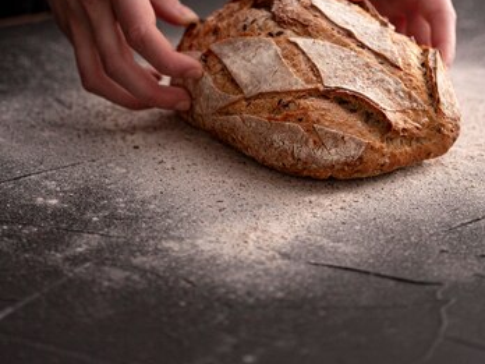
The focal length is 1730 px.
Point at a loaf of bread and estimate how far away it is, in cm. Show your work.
Position in the image: (318, 84)
Edges: (181, 39), (457, 129)
Apparent span = √((457 - 181)² + (129 - 39)²) = 290 px
True span ≈ 21.0 cm
Depth = focal length · true span / apparent span = 1730 · 21.0 / 290 = 125.3 cm
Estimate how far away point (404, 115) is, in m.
1.24
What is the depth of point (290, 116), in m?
1.23
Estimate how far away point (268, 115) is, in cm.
123.6
